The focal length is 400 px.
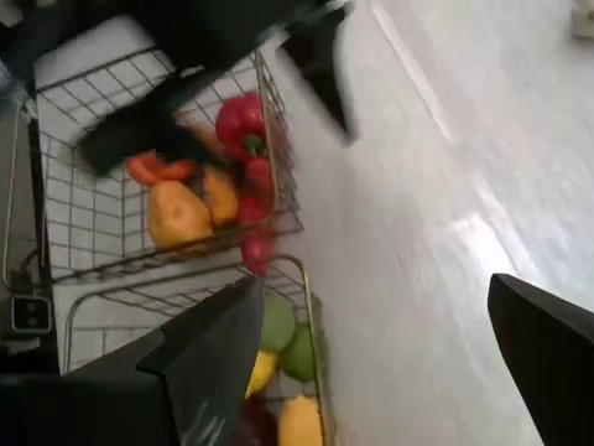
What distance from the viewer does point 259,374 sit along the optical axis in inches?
14.84

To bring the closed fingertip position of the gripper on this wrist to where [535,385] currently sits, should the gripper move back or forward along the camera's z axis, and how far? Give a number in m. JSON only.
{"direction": "back", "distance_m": 0.028}

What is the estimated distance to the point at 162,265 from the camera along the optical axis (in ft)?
1.654

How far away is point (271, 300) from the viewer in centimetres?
36.5

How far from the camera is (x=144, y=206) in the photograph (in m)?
0.540

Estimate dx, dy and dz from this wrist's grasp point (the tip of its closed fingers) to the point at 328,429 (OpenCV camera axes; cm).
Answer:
(0.6, 16.4, 24.4)

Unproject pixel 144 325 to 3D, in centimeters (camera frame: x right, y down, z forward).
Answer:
(-17.8, 12.0, 48.9)

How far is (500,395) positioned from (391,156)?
260 mm

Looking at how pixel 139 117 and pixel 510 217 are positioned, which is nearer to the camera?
pixel 139 117

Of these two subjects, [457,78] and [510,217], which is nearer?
[510,217]

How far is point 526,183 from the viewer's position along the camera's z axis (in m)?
0.377

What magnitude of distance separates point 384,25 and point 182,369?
521 millimetres

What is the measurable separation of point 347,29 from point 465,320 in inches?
15.11

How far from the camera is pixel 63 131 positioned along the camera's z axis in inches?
24.64

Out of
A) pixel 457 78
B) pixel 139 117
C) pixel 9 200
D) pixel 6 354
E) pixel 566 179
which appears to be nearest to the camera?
pixel 139 117

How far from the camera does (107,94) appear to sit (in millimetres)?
618

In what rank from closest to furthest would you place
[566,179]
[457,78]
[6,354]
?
[566,179] < [457,78] < [6,354]

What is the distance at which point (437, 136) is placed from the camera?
0.425 metres

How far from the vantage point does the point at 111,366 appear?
64mm

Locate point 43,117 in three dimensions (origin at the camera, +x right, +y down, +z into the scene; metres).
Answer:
(-0.380, -0.160, 0.647)

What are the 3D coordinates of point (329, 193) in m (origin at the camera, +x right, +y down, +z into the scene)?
(0.038, -0.033, 0.451)

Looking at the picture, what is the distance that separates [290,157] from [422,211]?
17.1 cm

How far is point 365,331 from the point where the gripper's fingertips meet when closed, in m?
0.304

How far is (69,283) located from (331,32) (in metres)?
0.477

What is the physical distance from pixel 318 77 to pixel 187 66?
90 mm

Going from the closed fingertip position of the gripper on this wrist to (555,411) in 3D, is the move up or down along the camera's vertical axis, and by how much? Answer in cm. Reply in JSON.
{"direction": "down", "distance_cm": 1.8}

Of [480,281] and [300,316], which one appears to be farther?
[300,316]
